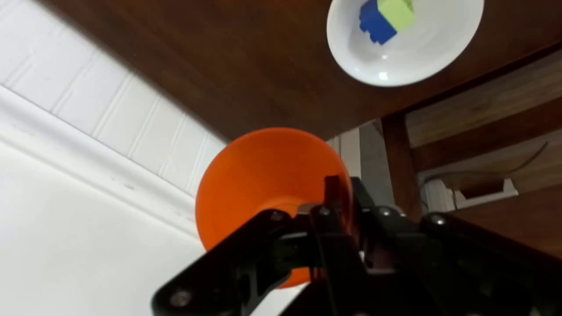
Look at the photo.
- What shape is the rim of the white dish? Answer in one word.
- Round
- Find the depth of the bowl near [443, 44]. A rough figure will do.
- Approximately 31cm.
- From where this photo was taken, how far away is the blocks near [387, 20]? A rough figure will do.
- Approximately 30cm.
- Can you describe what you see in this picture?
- A black gripper is at an orange cup beside a dark brown wooden surface, where a white dish holds a blue and a green block, with white panelling to the left.
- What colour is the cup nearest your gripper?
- The cup is orange.
